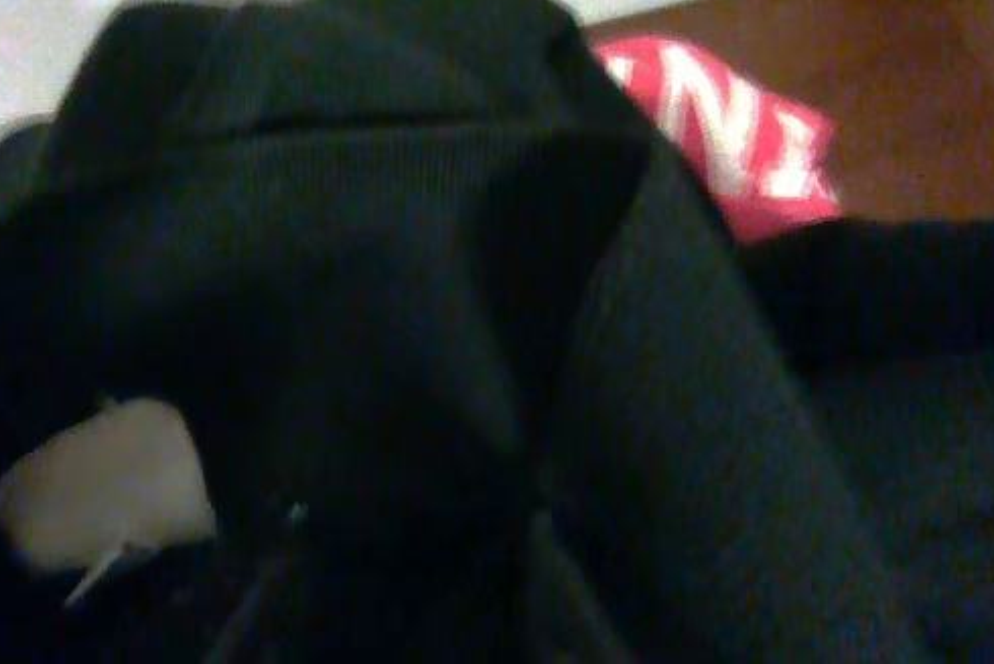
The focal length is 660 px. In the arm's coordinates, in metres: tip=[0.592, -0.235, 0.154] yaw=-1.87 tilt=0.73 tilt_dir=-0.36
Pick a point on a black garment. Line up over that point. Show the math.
Black garment: pixel (347, 230)
Going straight down, the gripper lands at: (410, 534)
Error right in the picture ≈ -0.012 m
Error up in the picture ≈ 0.048 m
Picture right, in the arm's axes = (cos(yaw), sin(yaw)) = (cos(-1.87), sin(-1.87)) = (-0.295, -0.956)
Picture up, in the arm's axes = (-sin(yaw), cos(yaw)) = (0.956, -0.295)
Move = error right × picture right + error up × picture up = -0.012 × (-0.295, -0.956) + 0.048 × (0.956, -0.295) = (0.049, -0.003) m
Goal = tip + move = (0.592, -0.235) + (0.049, -0.003) = (0.641, -0.238) m
Length of the move = √(0.049² + (-0.003)²) = 0.049 m
Lined up before the move (within 0.02 m)? 0.049 ≥ 0.02, so no
